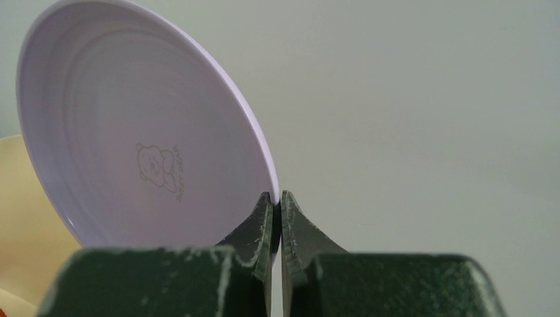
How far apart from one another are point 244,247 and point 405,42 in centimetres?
33.7

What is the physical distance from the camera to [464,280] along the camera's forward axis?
32 mm

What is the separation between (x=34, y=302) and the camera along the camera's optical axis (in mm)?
376

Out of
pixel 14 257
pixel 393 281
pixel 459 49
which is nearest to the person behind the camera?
pixel 393 281

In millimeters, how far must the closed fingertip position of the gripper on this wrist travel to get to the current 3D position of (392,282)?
119

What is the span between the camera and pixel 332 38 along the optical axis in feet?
1.129

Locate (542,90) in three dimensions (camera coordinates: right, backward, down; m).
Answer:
(0.286, -0.308, -0.077)

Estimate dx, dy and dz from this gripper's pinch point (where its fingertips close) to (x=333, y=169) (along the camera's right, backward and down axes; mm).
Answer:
(70, -217, -7)

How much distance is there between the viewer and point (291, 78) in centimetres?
35.6

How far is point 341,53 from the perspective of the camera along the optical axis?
0.341 m

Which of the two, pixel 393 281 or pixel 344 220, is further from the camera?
pixel 344 220

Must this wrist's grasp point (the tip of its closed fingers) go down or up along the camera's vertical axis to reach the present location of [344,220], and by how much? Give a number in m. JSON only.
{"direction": "down", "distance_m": 0.061}

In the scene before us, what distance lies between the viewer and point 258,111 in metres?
0.374

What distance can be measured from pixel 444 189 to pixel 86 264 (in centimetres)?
38.3

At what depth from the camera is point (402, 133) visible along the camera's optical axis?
1.122ft

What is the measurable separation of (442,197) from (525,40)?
191mm

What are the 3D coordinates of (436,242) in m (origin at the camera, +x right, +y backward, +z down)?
(0.198, -0.357, 0.103)

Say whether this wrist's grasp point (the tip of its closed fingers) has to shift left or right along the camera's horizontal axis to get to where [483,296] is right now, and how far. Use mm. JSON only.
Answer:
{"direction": "right", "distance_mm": 23}

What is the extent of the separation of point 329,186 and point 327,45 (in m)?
0.176

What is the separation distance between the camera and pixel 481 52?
31.5 centimetres

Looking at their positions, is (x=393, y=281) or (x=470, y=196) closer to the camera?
(x=393, y=281)

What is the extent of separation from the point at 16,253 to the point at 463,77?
576 mm

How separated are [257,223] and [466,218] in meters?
0.345

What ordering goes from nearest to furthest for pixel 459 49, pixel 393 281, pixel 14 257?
pixel 393 281 < pixel 459 49 < pixel 14 257

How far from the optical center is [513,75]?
0.311 meters

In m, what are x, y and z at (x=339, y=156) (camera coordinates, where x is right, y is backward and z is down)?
(0.074, -0.362, -0.006)
